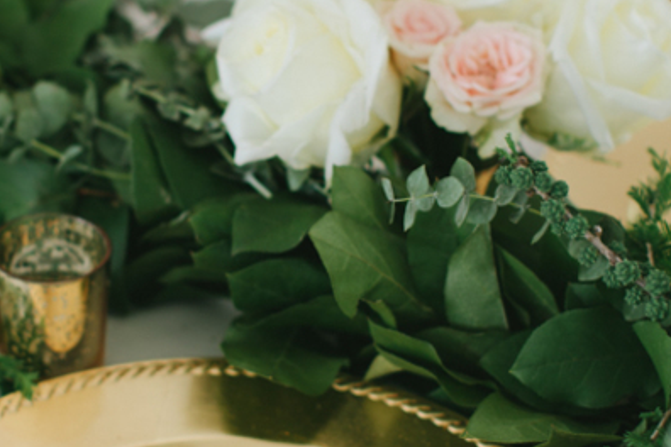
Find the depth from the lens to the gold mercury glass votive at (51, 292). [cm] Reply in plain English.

It's about 107.2 cm away.

